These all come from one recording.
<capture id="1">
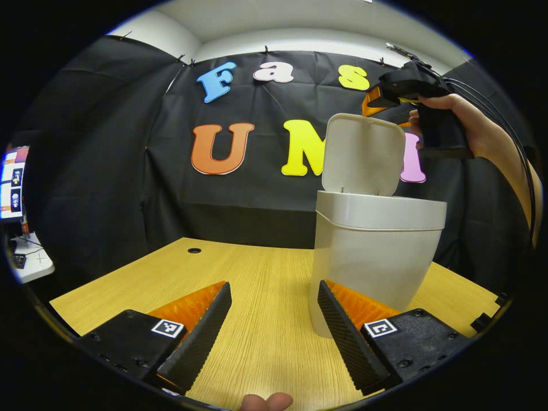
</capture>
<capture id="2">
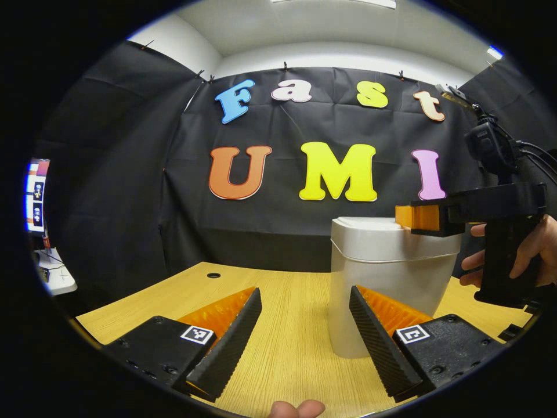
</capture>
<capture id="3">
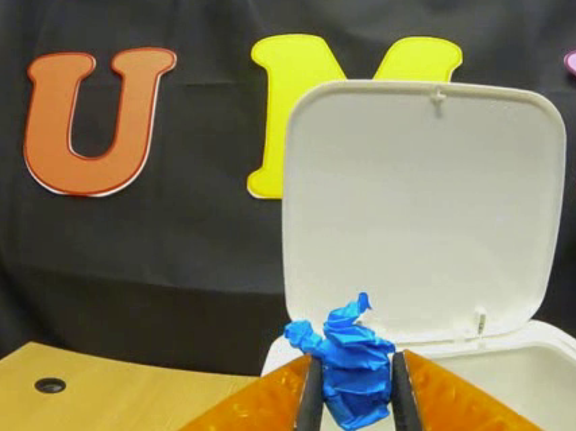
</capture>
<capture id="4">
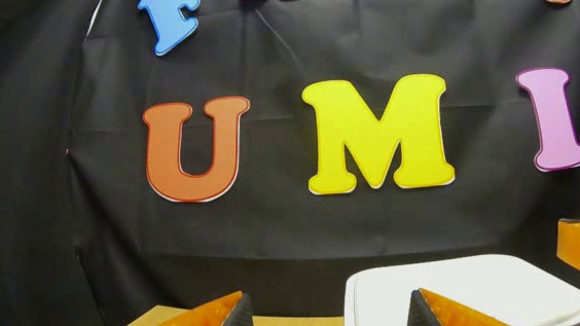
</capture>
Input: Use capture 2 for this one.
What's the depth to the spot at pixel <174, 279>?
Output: Around 54.4 centimeters.
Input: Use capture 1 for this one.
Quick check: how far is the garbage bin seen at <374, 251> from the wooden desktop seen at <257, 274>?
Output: Around 37.0 centimeters.
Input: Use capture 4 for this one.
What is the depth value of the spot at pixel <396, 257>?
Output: Around 68.2 centimeters.
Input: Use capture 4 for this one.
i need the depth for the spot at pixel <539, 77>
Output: Around 60.6 centimeters.
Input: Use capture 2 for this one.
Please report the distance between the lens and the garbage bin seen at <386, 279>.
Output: Around 18.3 centimeters.
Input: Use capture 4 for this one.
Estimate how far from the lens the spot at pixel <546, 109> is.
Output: Around 60.0 centimeters.
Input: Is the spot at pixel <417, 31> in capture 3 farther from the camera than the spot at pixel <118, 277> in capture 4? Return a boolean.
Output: False
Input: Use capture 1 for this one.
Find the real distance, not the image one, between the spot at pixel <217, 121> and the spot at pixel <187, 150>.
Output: Around 21.4 centimeters.
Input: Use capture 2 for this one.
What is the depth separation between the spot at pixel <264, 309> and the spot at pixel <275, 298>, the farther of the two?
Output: Around 6.7 centimeters.
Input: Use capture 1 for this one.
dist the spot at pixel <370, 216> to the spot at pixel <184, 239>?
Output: Around 77.6 centimeters.
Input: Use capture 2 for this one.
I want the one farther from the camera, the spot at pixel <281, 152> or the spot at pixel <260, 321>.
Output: The spot at pixel <281, 152>.
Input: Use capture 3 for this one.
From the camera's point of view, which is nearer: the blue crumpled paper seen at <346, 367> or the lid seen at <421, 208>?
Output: The blue crumpled paper.
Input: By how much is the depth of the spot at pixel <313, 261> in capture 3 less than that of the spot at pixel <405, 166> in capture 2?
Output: 42.7 centimeters.
